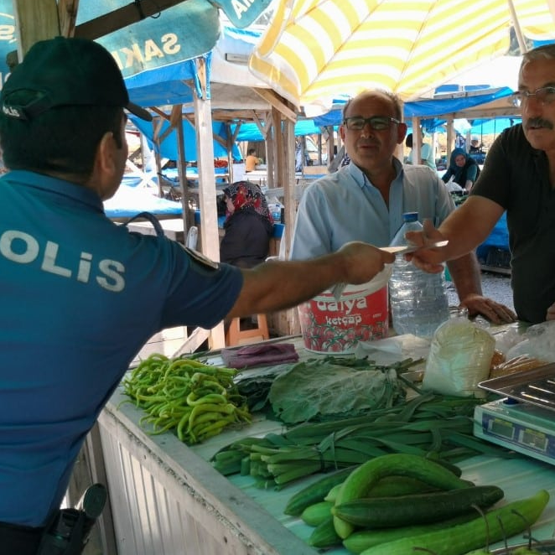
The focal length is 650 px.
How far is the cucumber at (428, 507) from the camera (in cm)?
142.7
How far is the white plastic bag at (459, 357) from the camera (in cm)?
224.4
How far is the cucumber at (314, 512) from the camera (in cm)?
154.8
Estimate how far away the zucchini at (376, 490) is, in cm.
155.8
